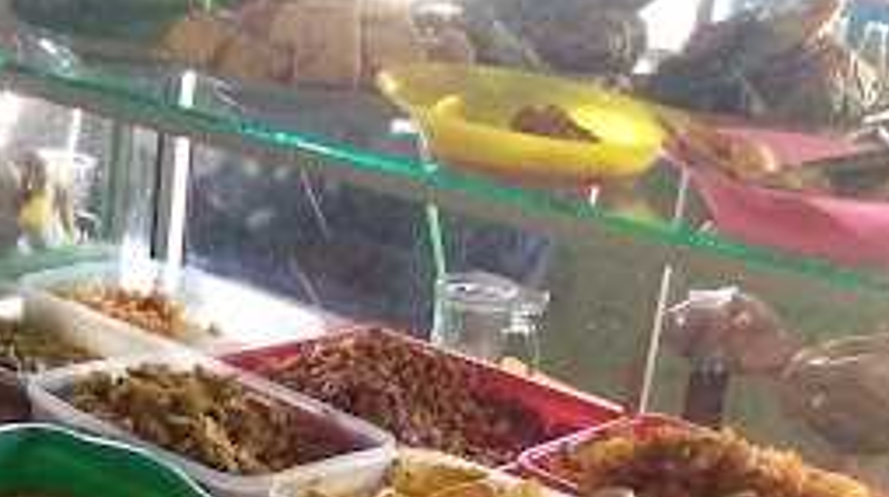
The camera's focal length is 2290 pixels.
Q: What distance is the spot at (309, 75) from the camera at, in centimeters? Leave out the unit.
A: 184
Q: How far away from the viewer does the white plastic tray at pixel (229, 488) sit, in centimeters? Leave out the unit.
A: 187
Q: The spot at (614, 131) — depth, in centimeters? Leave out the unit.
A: 167
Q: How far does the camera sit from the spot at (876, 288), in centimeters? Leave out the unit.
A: 149
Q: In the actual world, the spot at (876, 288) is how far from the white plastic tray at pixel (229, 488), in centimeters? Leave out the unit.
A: 58
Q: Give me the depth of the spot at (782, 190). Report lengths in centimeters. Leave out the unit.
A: 152
